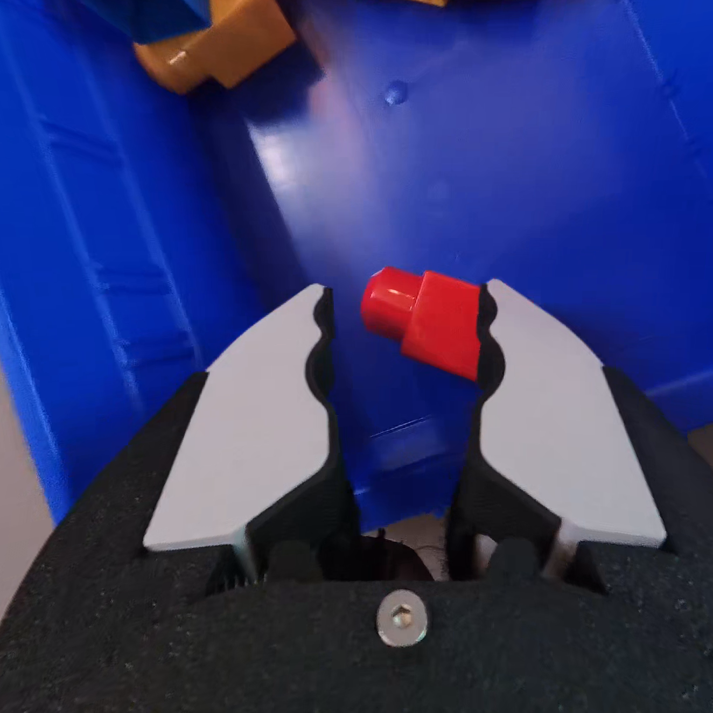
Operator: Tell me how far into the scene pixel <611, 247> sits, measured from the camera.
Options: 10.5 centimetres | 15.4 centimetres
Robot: 15.4 centimetres
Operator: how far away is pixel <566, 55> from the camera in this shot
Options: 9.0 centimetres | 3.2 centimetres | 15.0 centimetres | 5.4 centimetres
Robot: 15.0 centimetres
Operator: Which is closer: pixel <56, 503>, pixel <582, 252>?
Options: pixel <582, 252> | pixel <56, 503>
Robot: pixel <56, 503>
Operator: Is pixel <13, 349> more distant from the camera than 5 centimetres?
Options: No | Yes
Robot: Yes
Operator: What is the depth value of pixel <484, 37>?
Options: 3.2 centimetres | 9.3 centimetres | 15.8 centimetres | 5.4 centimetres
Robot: 15.8 centimetres
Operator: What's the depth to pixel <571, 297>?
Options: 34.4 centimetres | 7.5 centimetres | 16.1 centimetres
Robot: 16.1 centimetres
